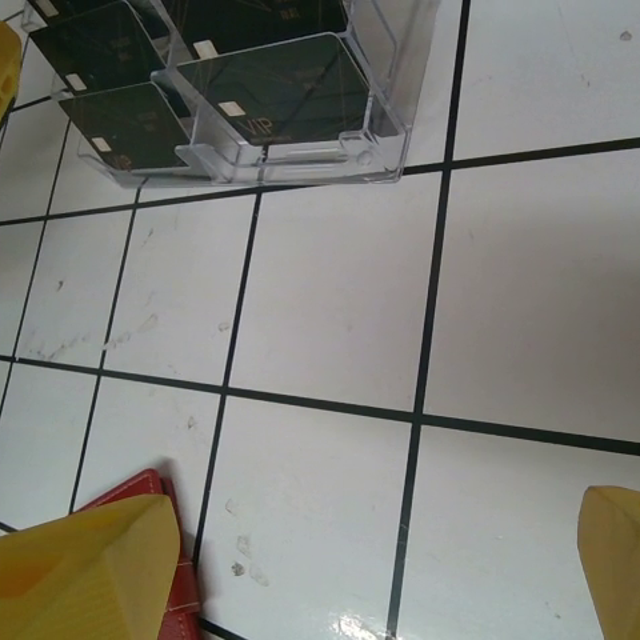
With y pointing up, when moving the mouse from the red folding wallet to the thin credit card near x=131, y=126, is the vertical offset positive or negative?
Positive
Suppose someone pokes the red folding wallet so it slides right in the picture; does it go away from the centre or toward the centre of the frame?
Toward the centre
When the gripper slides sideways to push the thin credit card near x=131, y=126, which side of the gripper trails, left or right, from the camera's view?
Right
